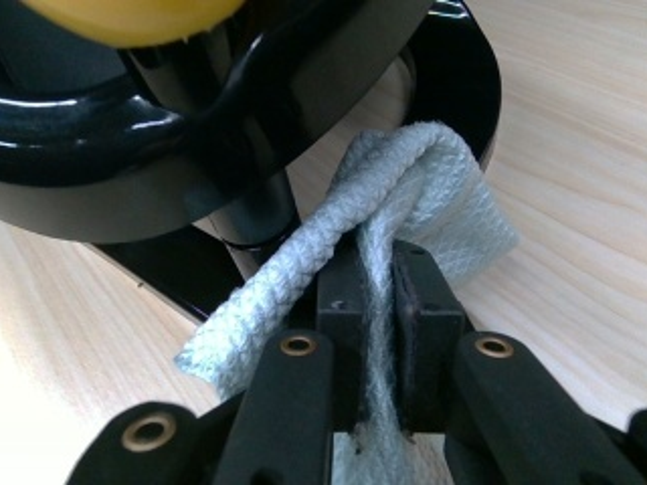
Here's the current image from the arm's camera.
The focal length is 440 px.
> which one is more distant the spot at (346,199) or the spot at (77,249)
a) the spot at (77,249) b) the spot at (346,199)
a
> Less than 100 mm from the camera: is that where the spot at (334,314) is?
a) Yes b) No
a
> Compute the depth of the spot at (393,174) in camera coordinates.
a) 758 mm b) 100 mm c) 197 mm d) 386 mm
b
